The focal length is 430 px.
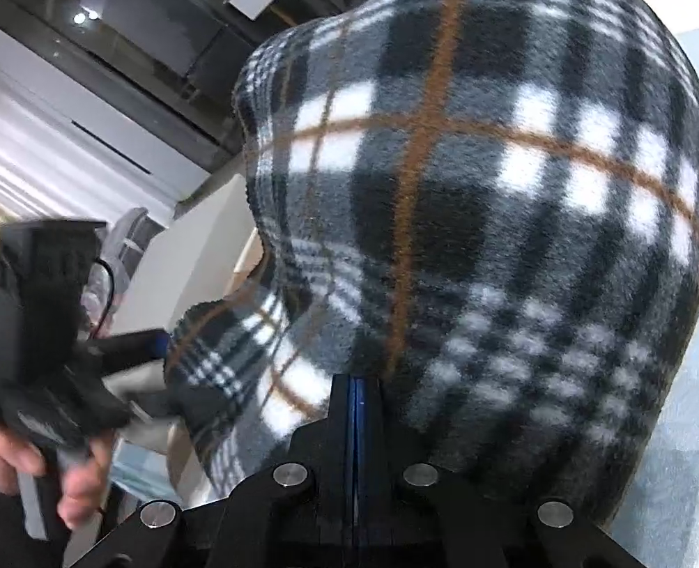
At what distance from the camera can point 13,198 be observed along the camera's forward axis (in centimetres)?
229.2

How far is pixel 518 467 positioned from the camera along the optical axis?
0.092m

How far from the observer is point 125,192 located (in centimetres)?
276.5

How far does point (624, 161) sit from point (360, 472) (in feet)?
0.284

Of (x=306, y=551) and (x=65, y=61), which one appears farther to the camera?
(x=65, y=61)

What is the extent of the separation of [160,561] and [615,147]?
0.382 feet

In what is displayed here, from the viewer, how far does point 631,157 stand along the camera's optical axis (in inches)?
3.03

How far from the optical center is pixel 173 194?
116.15 inches

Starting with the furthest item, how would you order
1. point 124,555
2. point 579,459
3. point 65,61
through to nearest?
point 65,61
point 579,459
point 124,555

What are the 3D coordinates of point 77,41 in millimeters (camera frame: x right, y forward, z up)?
(-1562, 1806, 1362)

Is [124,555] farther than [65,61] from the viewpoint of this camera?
No

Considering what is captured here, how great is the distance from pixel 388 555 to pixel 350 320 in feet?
0.214

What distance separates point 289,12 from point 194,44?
1.648ft

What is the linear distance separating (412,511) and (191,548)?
42 millimetres

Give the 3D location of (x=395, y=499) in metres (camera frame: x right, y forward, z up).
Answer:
(0.009, 0.077, -0.042)

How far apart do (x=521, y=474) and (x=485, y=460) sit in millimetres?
10

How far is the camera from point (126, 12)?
1559 millimetres

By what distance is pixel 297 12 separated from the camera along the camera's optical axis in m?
1.555

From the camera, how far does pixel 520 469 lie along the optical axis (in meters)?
0.092

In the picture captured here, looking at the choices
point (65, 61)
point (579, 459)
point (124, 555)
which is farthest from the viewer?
point (65, 61)

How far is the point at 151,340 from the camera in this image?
0.299 meters

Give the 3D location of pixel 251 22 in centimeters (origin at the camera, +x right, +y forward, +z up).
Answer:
(-42.8, 157.8, 111.7)
